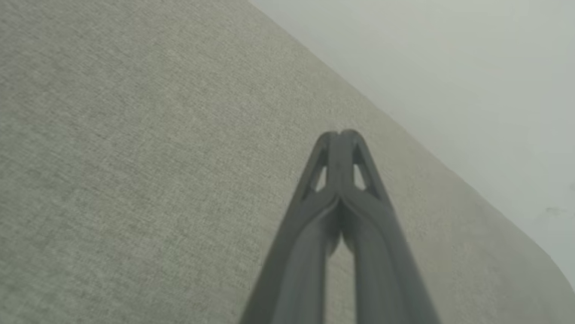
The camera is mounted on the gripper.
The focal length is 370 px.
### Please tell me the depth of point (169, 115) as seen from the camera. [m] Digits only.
0.247

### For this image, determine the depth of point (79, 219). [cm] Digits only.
18.9

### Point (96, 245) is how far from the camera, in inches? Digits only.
7.4

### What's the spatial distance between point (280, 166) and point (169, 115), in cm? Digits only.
8.3

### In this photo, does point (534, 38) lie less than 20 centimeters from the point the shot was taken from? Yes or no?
No

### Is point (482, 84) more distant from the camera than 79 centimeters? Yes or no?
No

